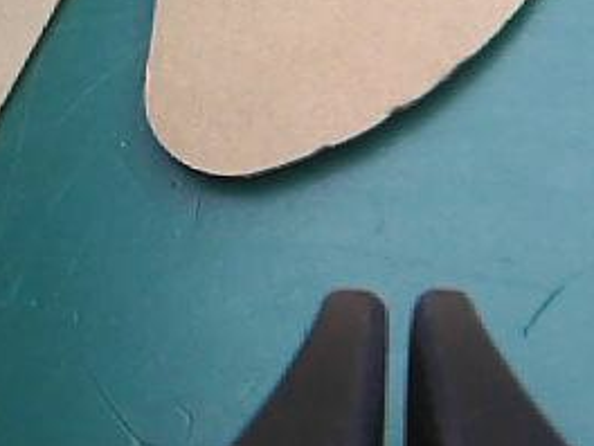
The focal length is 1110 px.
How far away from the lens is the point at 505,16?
0.23 meters

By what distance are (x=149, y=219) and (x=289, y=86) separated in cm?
3.9

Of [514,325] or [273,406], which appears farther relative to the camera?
[514,325]

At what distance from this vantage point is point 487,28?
0.744 feet

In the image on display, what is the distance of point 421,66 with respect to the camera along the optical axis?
0.23m

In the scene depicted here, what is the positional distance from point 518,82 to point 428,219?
1.35 inches

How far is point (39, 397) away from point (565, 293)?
102mm

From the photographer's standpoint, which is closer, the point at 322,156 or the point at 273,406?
the point at 273,406

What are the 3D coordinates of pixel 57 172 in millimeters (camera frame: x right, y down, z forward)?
(-49, -11, 234)

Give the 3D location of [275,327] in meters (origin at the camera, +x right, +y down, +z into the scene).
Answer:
(-0.004, 0.020, 0.220)

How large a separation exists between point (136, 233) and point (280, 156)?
0.03 meters

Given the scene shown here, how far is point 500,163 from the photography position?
221 millimetres

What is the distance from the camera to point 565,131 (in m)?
0.22

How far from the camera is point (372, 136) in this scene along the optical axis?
0.742 feet

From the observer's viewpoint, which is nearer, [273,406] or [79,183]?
[273,406]

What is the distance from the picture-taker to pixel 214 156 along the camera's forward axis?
0.748 feet

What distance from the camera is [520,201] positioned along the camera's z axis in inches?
8.61

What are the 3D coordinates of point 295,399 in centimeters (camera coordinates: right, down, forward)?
(0.0, 1.5, 9.6)

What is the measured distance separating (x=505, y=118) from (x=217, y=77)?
0.06 meters

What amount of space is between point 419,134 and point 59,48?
0.262 feet

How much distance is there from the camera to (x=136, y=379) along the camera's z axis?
0.727 ft
